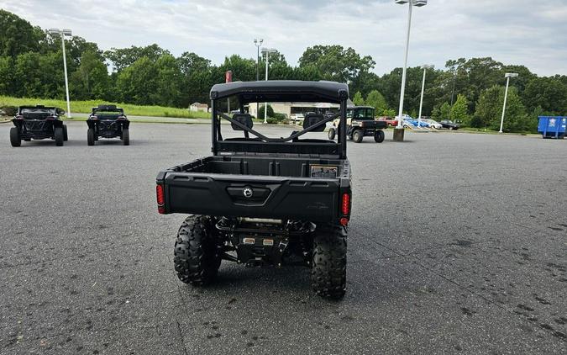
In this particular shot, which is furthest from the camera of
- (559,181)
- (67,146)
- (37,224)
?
(67,146)

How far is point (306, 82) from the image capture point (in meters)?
4.09

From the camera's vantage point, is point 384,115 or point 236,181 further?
point 384,115

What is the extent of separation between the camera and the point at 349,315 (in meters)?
2.99

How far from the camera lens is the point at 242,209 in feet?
9.52

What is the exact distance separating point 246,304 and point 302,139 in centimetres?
221

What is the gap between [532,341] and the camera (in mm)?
2695

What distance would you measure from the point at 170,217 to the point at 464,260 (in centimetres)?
408

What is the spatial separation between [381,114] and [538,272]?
66.3 meters

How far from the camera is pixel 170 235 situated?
4.84 m

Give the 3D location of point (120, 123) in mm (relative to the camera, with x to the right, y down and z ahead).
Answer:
(-6497, -2160, 14664)

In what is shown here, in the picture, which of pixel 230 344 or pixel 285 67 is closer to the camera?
pixel 230 344

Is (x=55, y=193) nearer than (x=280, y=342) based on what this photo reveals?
No

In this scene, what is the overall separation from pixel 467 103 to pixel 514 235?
259 feet

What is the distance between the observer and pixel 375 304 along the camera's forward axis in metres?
3.19

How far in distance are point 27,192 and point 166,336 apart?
5735mm

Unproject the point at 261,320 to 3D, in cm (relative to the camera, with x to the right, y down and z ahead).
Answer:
(-17, 113, 289)

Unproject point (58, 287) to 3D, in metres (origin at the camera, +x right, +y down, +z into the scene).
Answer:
(-2.05, 1.00, 3.34)

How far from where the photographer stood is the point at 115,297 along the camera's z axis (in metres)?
3.20

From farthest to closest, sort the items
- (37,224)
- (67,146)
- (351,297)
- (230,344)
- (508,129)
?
(508,129)
(67,146)
(37,224)
(351,297)
(230,344)

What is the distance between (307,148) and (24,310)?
307cm

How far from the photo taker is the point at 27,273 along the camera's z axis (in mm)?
3572

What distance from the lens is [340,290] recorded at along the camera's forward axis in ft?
10.3
